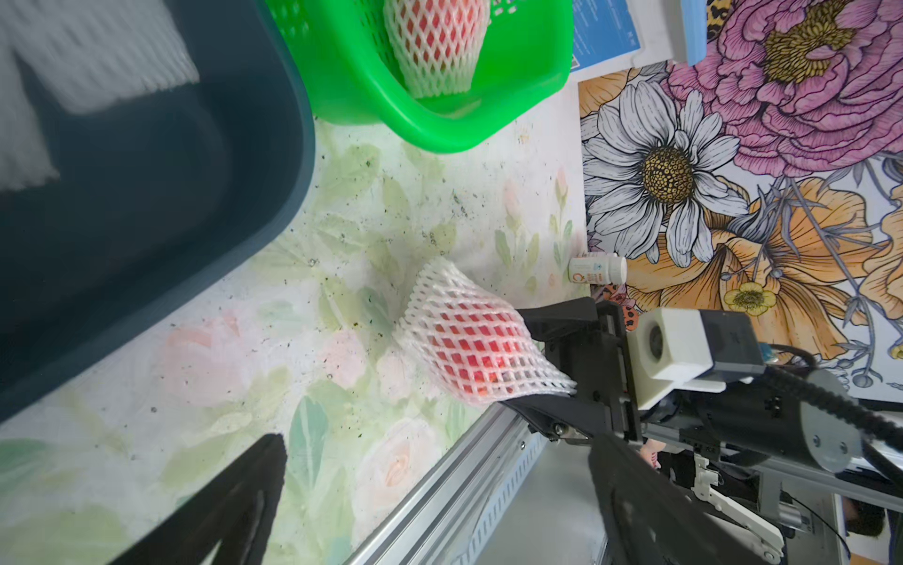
Reaching the dark blue bin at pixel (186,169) means the fingers travel 0.117 meters left, 0.062 meters up and 0.088 meters forward.
